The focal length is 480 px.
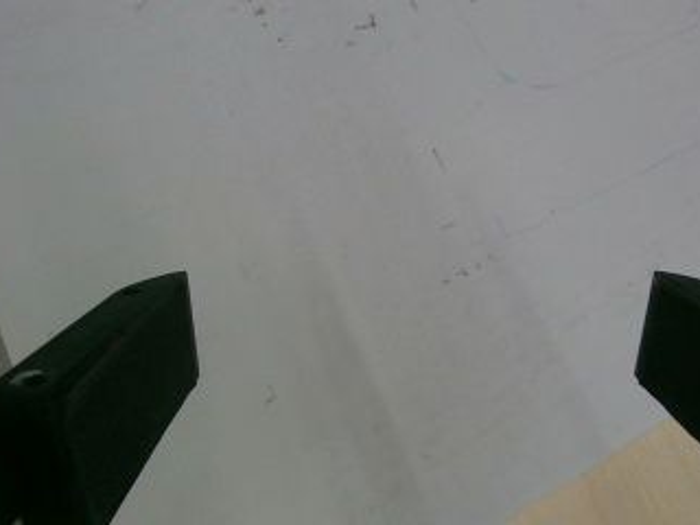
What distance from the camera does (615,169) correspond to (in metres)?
0.28

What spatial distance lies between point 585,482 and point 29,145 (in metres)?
0.34

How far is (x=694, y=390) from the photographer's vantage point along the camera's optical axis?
0.08 meters

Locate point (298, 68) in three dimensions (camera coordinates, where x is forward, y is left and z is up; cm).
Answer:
(27.9, 3.0, 11.3)

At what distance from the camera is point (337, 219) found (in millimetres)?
257

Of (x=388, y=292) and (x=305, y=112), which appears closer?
(x=388, y=292)

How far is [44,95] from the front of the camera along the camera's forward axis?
10.41 inches

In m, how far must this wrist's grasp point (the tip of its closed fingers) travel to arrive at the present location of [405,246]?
0.15

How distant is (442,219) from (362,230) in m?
0.05

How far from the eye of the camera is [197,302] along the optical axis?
9.53 inches

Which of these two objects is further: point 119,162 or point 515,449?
point 119,162

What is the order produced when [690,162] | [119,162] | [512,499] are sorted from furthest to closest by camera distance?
[690,162] > [119,162] > [512,499]

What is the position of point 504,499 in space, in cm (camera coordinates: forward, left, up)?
(22.8, -7.6, -11.6)

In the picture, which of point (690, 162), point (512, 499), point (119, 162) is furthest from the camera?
point (690, 162)

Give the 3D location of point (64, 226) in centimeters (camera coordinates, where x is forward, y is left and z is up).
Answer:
(24.7, 14.4, 1.8)

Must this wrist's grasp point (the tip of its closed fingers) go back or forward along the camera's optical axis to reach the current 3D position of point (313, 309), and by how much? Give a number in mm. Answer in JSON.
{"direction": "forward", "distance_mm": 133}

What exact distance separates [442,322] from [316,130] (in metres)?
0.13

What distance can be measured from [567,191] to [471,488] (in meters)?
0.17

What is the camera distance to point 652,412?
244mm

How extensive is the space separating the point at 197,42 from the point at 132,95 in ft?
0.16

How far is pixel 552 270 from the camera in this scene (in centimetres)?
25.9

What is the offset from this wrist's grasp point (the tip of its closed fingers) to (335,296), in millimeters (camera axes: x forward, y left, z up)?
(135, 21, -11)

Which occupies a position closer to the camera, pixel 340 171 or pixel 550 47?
pixel 340 171

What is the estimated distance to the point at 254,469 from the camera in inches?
8.85

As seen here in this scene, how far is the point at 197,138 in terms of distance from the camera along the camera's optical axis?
264mm

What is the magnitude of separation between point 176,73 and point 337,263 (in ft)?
0.47

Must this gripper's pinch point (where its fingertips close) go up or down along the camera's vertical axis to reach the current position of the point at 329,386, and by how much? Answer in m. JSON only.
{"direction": "down", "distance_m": 0.055}
